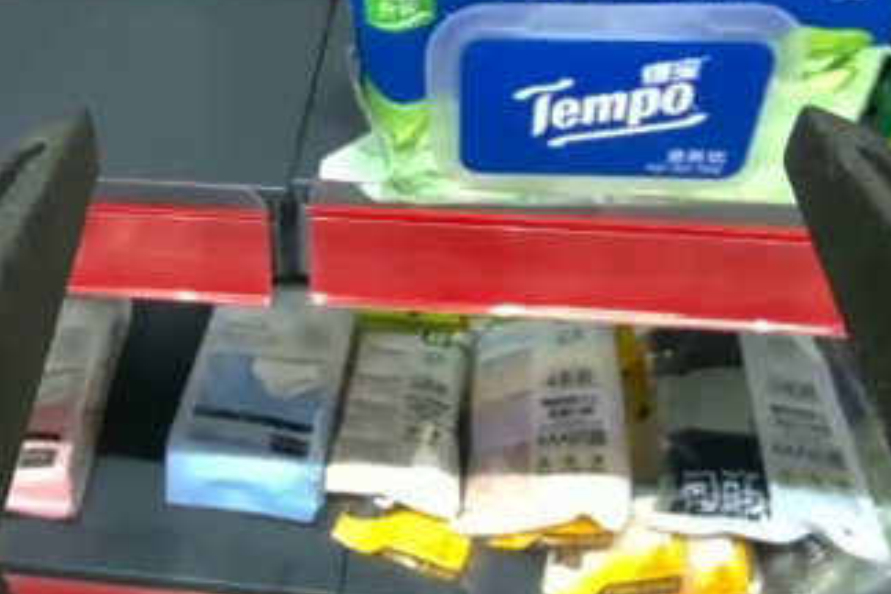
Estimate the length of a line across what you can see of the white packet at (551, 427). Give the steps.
Real size ≈ 11.2 cm
Endpoints: (471, 427), (625, 427)
Size in the image = 625 − 471 = 154 px
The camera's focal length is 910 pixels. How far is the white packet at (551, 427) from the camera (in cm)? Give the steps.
Distance = focal length × real size ÷ size in the image = 910 × 11.2 ÷ 154 = 66.2 cm
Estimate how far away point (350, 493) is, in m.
0.657
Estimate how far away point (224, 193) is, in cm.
33.9
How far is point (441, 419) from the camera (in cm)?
68.3
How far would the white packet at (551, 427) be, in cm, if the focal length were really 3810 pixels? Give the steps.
Distance = focal length × real size ÷ size in the image = 3810 × 11.2 ÷ 154 = 277.1 cm
